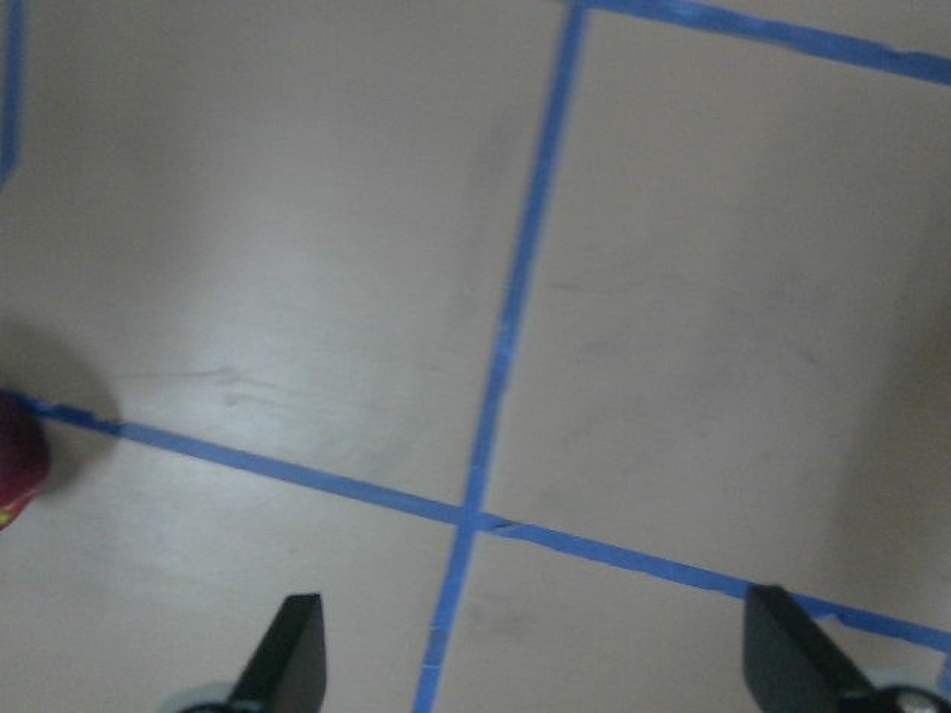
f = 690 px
1. How far forward, along the gripper's axis, is the maroon apple from the tips of the jaws (cm)?
16.7
2. Left of the end effector or right of it, where's the maroon apple?
left
